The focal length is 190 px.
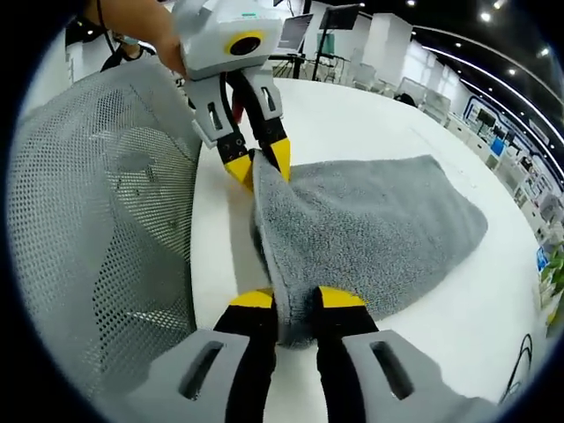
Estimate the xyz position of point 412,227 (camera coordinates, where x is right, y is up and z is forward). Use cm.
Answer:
(12.6, -2.2, 16.5)

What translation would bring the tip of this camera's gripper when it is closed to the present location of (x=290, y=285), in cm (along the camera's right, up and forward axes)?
(-1.2, 0.5, -1.4)

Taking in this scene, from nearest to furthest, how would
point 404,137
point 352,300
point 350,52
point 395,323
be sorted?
point 352,300
point 395,323
point 404,137
point 350,52

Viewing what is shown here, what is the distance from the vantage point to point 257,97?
0.152 m

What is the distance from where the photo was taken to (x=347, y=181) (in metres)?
0.206

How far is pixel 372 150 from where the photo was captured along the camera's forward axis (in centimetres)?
29.3

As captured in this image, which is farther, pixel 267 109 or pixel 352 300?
pixel 267 109

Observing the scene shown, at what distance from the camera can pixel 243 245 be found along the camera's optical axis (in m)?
0.147

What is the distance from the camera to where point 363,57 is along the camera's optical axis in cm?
318.4

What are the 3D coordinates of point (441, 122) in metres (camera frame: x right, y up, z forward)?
(2.158, 1.216, 1.847)

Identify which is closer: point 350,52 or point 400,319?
point 400,319

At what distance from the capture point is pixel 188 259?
0.136 m

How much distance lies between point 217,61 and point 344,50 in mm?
5254

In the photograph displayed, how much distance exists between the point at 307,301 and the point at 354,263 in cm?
4.9

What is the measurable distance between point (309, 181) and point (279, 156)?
45 millimetres

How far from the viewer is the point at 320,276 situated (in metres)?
0.126

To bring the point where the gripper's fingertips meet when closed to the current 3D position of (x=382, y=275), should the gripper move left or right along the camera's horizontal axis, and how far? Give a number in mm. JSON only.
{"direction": "right", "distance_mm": 62}

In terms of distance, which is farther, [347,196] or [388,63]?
[388,63]

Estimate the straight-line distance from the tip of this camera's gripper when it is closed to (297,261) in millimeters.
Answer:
18

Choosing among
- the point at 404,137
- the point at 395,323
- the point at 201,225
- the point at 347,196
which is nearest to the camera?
the point at 395,323

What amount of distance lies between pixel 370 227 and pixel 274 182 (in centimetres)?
9.5

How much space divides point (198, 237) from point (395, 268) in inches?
6.66

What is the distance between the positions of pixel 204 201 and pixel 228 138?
68 mm

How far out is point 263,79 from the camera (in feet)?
0.484

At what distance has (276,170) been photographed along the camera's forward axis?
17.6 cm

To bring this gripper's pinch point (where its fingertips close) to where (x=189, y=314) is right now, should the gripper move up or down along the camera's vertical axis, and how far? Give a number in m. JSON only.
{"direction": "down", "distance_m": 0.024}

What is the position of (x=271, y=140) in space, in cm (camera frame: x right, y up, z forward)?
(-1.9, 6.2, 16.7)
